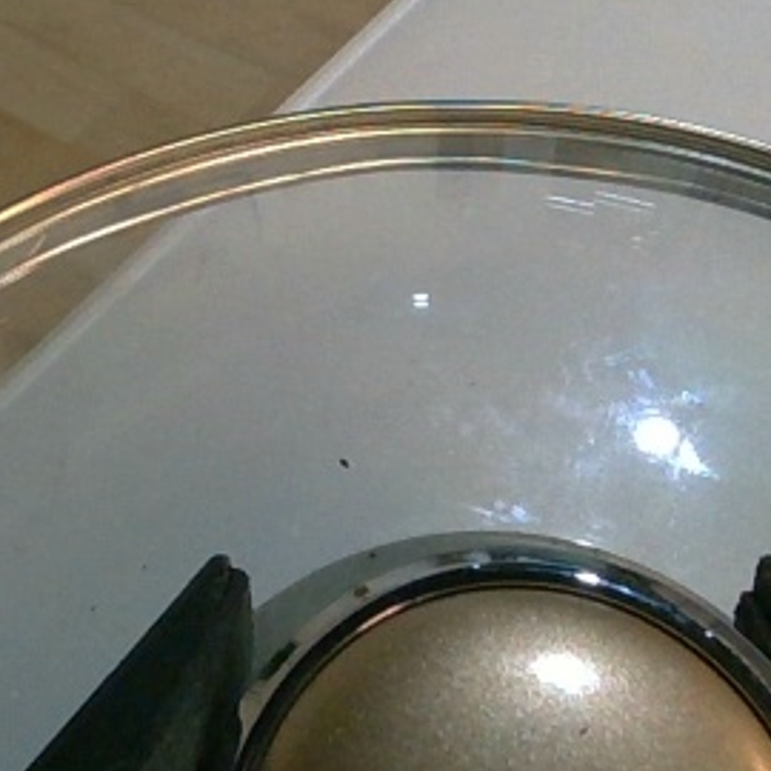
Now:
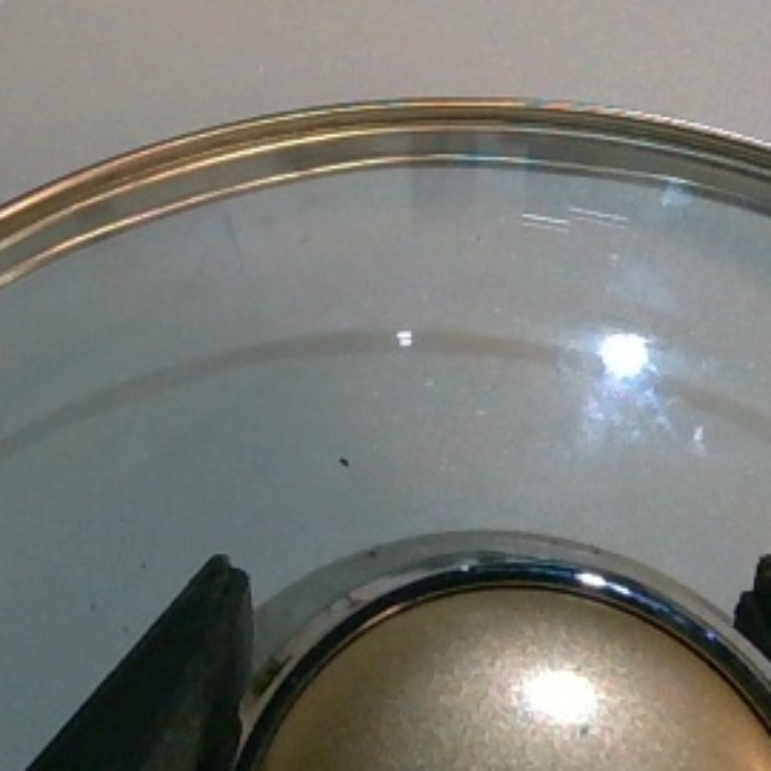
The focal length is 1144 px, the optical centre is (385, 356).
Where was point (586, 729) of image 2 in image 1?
moved
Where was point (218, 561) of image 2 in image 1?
on the gripper
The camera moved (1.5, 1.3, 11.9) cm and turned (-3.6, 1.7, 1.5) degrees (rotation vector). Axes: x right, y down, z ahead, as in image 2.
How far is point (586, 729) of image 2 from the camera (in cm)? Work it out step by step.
Match in image 1: it moved, so can't triangulate
Depth by eye ≈ 7.8 cm
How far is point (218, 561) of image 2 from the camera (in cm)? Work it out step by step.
Match in image 1: it moves with the camera, so can't triangulate
Depth by eye ≈ 9.5 cm
